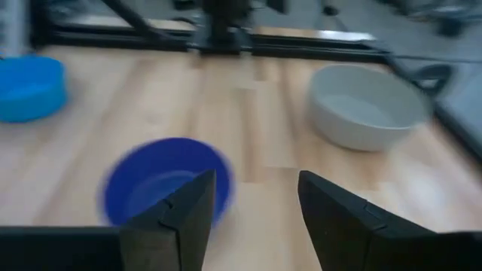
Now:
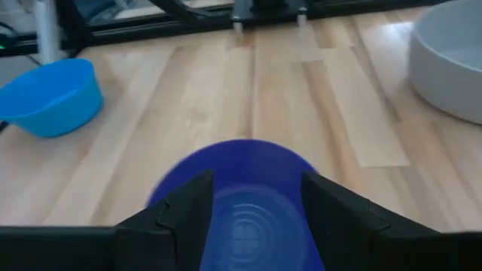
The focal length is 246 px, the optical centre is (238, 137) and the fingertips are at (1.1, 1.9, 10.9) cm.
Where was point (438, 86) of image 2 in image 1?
[319, 118]
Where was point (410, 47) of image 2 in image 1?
[307, 90]
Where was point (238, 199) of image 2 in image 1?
[174, 182]
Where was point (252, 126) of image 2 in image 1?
[193, 132]
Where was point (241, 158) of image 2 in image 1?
[181, 153]
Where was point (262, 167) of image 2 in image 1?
[195, 160]
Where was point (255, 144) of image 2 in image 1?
[194, 144]
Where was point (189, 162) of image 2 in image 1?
[141, 153]
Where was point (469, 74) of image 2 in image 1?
[336, 116]
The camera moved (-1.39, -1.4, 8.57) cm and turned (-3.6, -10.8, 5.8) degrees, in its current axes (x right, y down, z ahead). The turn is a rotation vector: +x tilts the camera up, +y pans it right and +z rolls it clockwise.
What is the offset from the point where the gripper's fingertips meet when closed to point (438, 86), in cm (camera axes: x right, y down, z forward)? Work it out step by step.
Match in image 1: (319, 118)
Lens distortion: small
With the camera's turn undone = (319, 118) rotated by (3.6, 10.8, -5.8) degrees = (372, 89)
Shift in x = 372 - 438 = -66 px
Pixels from centre = 372 - 238 = 134 px
Depth = (focal length * move right - pixels from centre * move ahead) / shift = (246 * (-1.39) - 134 * 8.57) / (-66) = (-341.94 - 1148.38) / (-66) = -1490.32 / (-66) = 22.6 cm
Right of the camera ~ 18.6 cm
Down from the camera ~ -4.8 cm
From the fingertips = (right, down, depth) - fingertips = (18.6, -4.8, 22.6) - (1.1, 1.9, 10.9) = (17.5, -6.7, 11.7) cm
Between the fingers? no
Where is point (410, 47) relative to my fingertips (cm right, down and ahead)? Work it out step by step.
Match in image 1: (307, 90)
Lens distortion: small
With the camera's turn undone = (307, 90) rotated by (3.6, 10.8, -5.8) degrees = (355, 60)
Shift in x = 355 - 410 = -55 px
Pixels from centre = 355 - 238 = 117 px
Depth = (focal length * move right - pixels from centre * move ahead) / shift = (246 * (-1.39) - 117 * 8.57) / (-55) = (-341.94 - 1002.69) / (-55) = -1344.63 / (-55) = 24.4 cm
Right of the camera ~ 17.2 cm
Down from the camera ~ -9.1 cm
From the fingertips = (right, down, depth) - fingertips = (17.2, -9.1, 24.4) - (1.1, 1.9, 10.9) = (16.1, -11.0, 13.5) cm
Between the fingers? no
